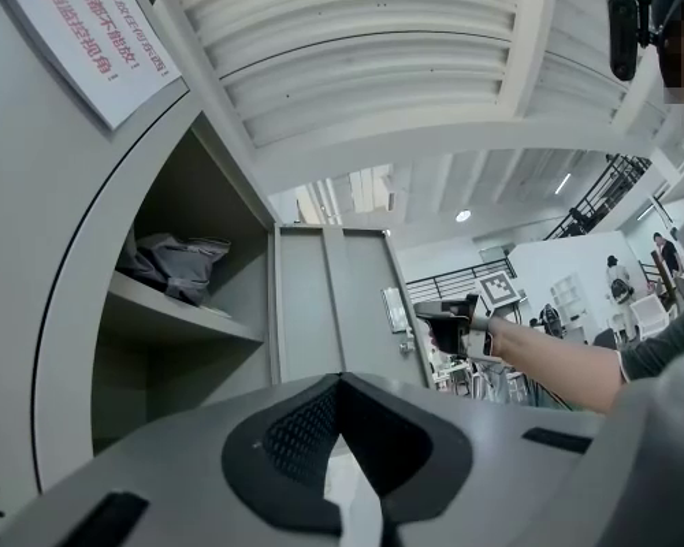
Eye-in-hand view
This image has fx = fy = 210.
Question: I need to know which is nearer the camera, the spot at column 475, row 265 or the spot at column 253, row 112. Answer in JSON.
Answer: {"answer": "spot at column 253, row 112"}

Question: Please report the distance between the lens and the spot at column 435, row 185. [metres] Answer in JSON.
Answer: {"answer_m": 4.56}

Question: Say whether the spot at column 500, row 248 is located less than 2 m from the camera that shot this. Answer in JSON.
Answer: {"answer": false}

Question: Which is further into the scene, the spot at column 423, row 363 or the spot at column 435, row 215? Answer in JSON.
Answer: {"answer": "spot at column 435, row 215"}

